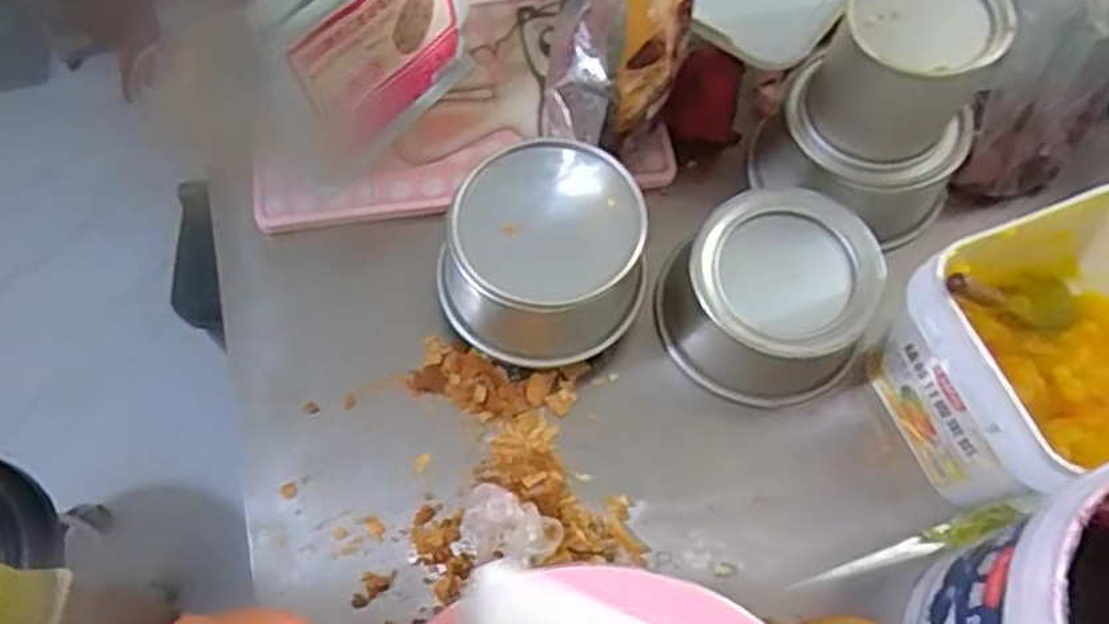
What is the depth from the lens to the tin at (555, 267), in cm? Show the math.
Edge pixels: (542, 138), (542, 368)
True size parallel to the image plane ≈ 17.5 cm
Size in pixels = 368 − 138 = 230 px
Focal length ≈ 820 px
Depth = focal length × true size ÷ size in pixels = 820 × 17.5 ÷ 230 = 62.4 cm
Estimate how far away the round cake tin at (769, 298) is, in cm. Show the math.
Edge pixels: (652, 298), (883, 298)
True size parallel to the image plane ≈ 17.9 cm
Size in pixels = 883 − 652 = 231 px
Depth = focal length × true size ÷ size in pixels = 820 × 17.9 ÷ 231 = 63.5 cm
